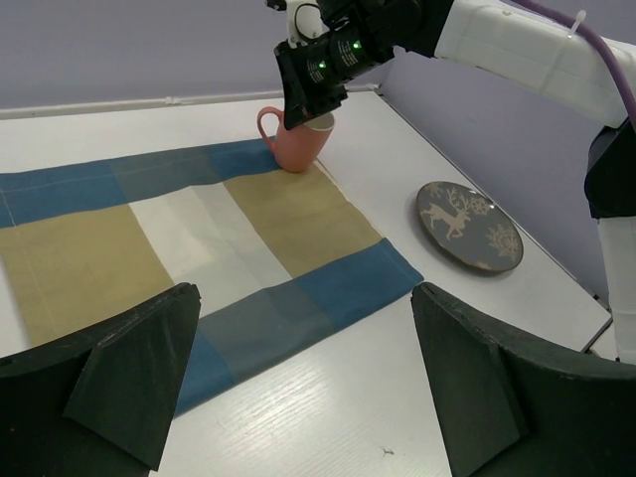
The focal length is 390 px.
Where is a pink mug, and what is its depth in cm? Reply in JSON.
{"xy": [296, 146], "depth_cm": 60.6}
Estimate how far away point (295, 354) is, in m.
0.45
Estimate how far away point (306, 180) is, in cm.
65.0
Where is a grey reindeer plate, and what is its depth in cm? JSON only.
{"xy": [462, 221], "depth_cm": 70.5}
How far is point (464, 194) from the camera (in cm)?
75.1
